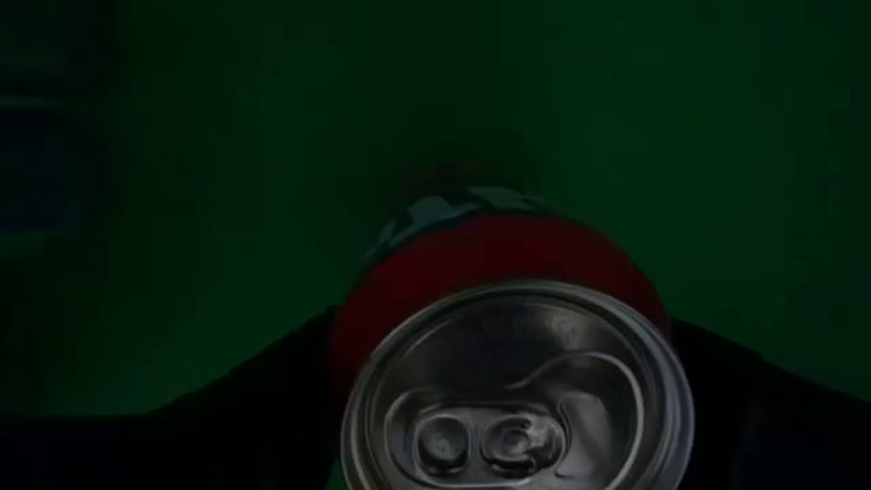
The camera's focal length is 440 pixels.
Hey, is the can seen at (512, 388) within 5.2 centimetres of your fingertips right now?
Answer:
Yes.
